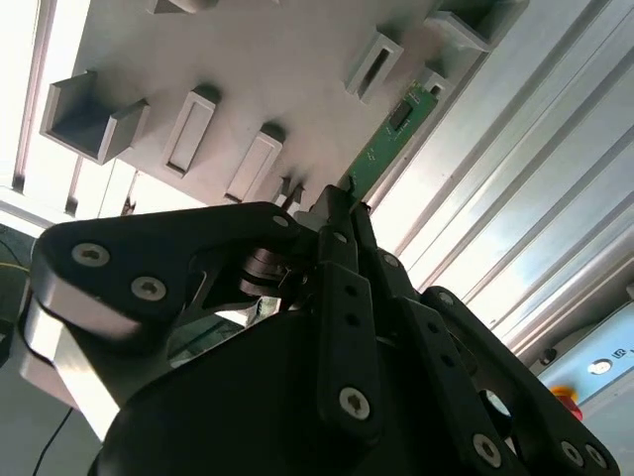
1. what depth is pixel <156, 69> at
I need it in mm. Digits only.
239
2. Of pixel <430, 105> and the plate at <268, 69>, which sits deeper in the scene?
plate at <268, 69>
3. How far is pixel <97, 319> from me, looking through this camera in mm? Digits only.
69
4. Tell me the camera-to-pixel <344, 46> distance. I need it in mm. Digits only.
231
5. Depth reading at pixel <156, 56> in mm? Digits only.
235
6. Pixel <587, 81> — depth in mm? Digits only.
241
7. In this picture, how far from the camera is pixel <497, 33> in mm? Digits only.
191
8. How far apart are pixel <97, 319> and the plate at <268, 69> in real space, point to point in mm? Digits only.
204
